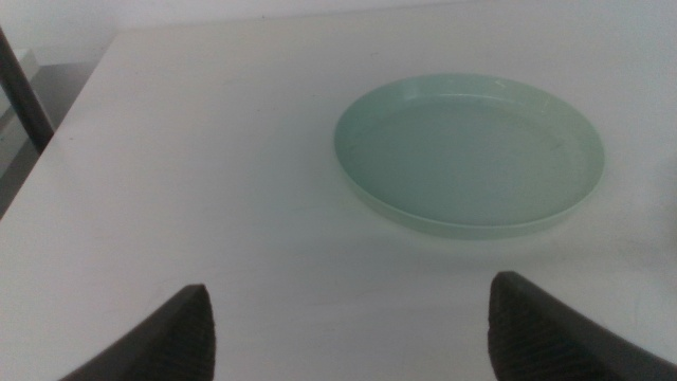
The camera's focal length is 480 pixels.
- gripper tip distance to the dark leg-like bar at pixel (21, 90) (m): 0.384
